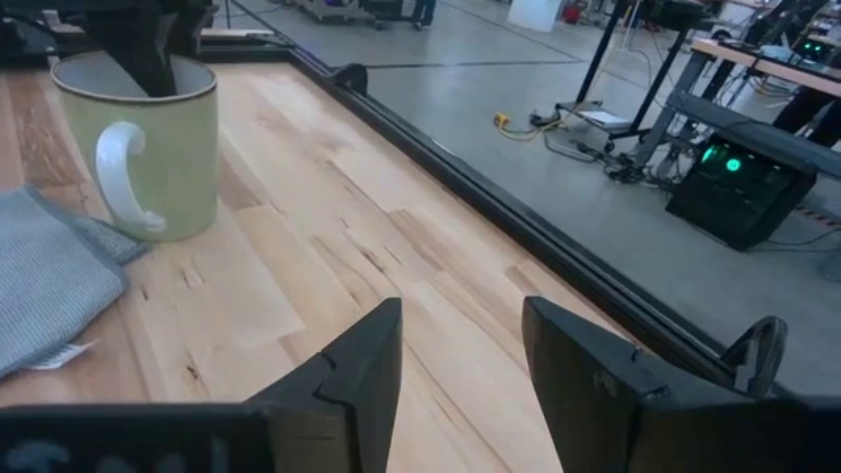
Are my finger tips less than 60 cm off from the grey cloth at (66, 250)?
Answer:
yep
What's the gripper-frame vertical offset between the gripper's line and the cream mug at (147, 137)? Tell me briefly.
Answer:
About 2.2 cm up.
With respect to the gripper, is the cream mug at (147, 137) located on the left or on the right? Answer in a sentence.
Answer:
Pretty sure it's left.
How far to go forward till I'm level with the cream mug at (147, 137)? Tell me briefly.
Answer:
17.7 cm.
